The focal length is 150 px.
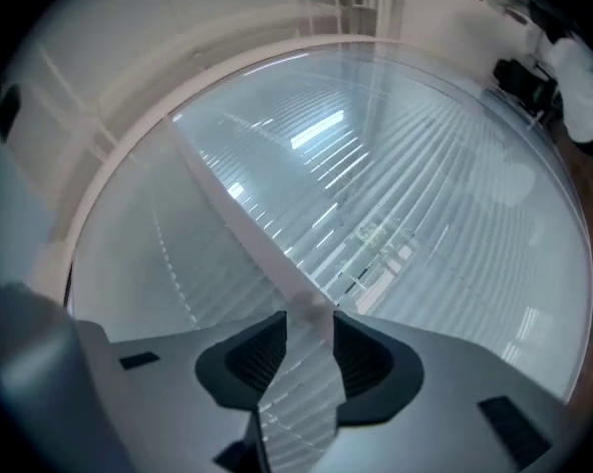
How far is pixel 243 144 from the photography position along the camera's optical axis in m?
0.323

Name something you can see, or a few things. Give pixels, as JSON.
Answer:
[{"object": "blurred knob", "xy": [309, 308]}]

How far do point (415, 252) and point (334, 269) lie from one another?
0.119 meters

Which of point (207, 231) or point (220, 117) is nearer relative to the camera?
point (207, 231)

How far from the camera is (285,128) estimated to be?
315 mm

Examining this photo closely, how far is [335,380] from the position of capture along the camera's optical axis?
0.143 metres

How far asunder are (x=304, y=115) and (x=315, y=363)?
0.493m

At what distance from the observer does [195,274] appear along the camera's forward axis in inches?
9.14

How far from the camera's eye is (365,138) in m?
0.262

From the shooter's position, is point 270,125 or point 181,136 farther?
point 181,136

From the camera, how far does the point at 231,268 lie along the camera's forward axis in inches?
8.74

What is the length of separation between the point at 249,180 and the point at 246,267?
161mm

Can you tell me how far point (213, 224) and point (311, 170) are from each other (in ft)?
0.656

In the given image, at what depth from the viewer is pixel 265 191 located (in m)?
0.256

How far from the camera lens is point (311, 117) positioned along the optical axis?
12.42 inches

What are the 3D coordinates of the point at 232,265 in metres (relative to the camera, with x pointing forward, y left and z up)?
(0.223, 0.099, -0.044)

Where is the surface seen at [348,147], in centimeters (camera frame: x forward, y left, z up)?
(26.0, -9.9, 17.3)

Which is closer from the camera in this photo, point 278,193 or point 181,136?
point 278,193
